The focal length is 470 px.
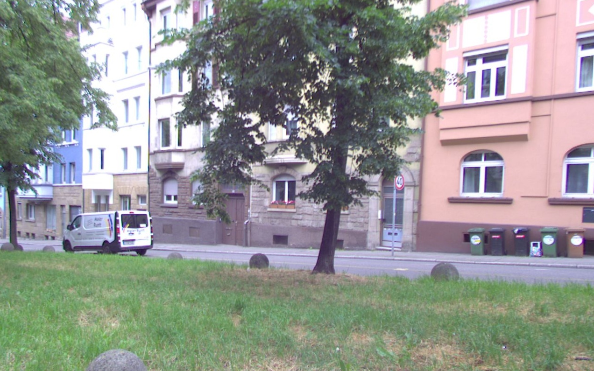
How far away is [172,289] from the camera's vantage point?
728 centimetres

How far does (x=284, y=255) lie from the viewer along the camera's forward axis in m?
19.3

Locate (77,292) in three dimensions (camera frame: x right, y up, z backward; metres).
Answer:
(-3.69, -1.74, -7.40)

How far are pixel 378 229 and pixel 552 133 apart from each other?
690 centimetres

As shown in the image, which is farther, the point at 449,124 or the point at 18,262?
the point at 449,124

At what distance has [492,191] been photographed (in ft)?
69.3

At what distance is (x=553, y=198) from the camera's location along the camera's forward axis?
15875 millimetres

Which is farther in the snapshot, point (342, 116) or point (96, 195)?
point (96, 195)

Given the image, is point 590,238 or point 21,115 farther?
point 590,238

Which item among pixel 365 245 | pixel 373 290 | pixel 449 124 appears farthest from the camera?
pixel 365 245

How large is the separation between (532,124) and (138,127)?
75.1 ft

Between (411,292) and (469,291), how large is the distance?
929mm

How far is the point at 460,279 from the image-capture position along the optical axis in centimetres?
824

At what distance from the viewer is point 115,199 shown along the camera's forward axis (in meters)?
31.7

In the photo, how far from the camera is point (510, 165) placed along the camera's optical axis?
1678cm

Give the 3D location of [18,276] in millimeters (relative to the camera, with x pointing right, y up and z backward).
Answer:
(-6029, -1916, -9452)

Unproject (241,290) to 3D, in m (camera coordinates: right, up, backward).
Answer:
(-0.91, -1.66, -7.41)

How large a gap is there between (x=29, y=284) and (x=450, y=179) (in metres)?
14.5

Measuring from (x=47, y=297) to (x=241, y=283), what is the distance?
312cm

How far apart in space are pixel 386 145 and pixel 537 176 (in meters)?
10.9

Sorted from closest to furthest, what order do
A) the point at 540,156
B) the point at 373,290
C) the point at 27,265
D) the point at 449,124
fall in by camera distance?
the point at 373,290 < the point at 27,265 < the point at 540,156 < the point at 449,124

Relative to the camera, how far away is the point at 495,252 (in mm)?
16303

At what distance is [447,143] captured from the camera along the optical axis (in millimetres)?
18044
